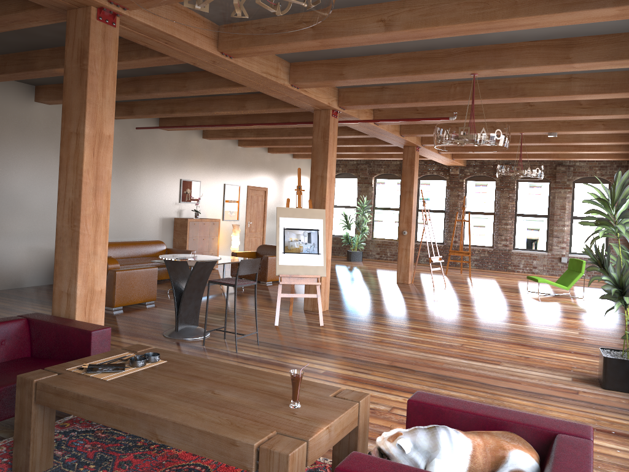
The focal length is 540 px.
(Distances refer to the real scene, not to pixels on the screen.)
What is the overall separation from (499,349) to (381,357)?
162 cm

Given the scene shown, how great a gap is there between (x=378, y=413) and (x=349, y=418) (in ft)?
5.16

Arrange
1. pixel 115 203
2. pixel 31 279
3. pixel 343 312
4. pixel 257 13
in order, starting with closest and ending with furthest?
pixel 257 13
pixel 343 312
pixel 31 279
pixel 115 203

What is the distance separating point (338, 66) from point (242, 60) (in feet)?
4.02

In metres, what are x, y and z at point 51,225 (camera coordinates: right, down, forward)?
(-4.62, 0.25, 9.55)

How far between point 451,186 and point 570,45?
11.3 metres

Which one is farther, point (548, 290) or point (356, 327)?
point (548, 290)

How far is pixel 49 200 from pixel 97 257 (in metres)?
5.77

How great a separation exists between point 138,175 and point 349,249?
28.1 ft

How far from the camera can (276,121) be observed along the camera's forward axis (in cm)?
1039

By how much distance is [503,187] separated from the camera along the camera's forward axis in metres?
15.9

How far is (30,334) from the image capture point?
4.22 m

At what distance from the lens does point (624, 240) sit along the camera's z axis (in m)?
14.5

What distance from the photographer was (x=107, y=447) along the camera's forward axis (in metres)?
3.37

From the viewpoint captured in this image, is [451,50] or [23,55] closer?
[451,50]

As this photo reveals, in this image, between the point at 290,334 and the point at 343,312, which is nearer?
the point at 290,334

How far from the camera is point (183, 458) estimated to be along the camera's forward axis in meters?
3.26

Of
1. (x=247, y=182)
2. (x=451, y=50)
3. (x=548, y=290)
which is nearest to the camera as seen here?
(x=451, y=50)

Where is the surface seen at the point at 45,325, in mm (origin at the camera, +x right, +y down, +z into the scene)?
(-2046, 872, 4144)

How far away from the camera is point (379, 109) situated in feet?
31.0

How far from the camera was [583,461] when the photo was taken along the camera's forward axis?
219 cm

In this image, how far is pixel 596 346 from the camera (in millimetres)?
6930

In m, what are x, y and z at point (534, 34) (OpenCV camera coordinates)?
(2.17, -1.74, 5.38)
